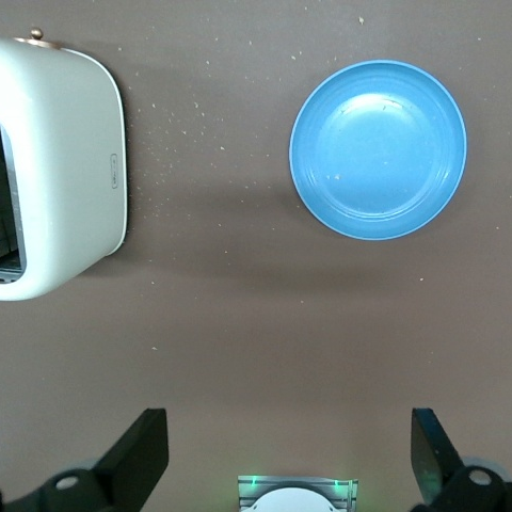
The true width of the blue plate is 20 cm.
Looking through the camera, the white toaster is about 34 cm away.
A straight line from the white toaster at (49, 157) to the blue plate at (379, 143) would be 33 cm long.
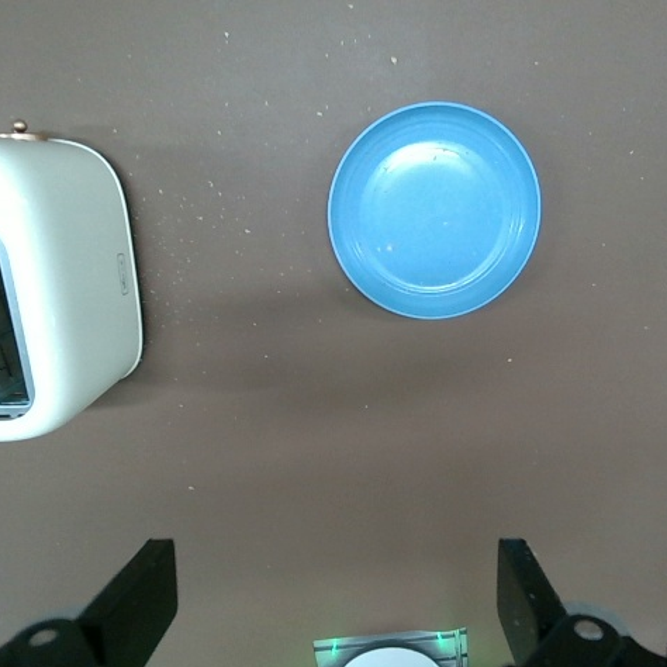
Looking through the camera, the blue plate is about 52 cm away.
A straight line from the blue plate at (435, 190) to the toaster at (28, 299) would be 35 cm long.
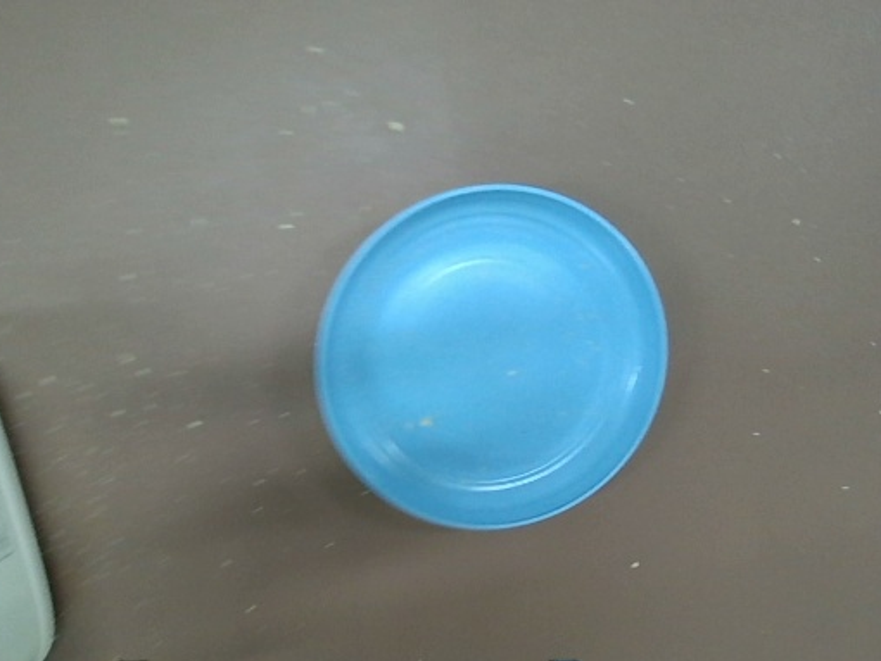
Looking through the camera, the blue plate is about 39 cm away.
